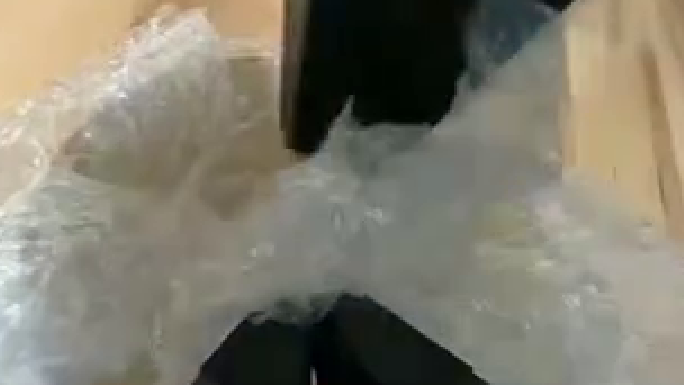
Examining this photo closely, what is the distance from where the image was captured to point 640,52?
39.1cm

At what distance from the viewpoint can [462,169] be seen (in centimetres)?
11.2

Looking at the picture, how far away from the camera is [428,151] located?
0.11m

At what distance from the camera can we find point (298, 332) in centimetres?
8.5

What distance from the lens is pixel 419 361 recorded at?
3.10 inches

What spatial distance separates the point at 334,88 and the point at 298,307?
0.03 meters

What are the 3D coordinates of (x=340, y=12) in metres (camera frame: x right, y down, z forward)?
(0.000, -0.020, 0.083)

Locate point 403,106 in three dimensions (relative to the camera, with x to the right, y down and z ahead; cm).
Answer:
(0.8, -1.2, 10.1)

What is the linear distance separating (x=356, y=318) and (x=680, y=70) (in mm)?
355

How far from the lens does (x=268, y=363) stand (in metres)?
0.07

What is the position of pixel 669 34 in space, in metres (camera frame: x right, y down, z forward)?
(0.172, -0.084, 0.411)

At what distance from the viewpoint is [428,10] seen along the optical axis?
8.7 centimetres

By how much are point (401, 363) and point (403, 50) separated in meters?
0.04

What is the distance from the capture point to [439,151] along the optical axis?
0.357 ft

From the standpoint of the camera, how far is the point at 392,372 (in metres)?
0.08
